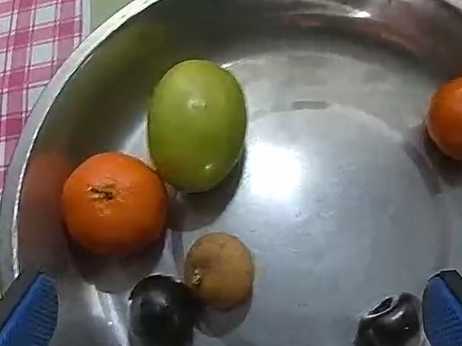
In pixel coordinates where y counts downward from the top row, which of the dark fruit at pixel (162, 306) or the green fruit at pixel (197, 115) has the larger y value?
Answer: the dark fruit
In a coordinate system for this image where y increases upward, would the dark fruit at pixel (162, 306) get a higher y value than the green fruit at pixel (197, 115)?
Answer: no
